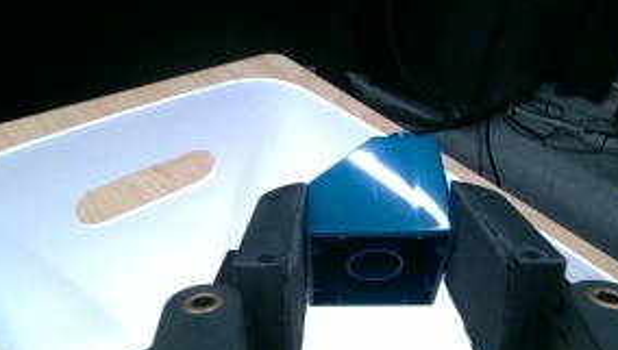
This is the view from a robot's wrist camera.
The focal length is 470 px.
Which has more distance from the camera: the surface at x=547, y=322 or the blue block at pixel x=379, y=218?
The blue block at pixel x=379, y=218.
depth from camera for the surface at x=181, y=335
6.1cm.
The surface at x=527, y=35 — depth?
162.1cm.
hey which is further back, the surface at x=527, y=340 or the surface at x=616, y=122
The surface at x=616, y=122.
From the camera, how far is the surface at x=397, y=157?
11.2cm.
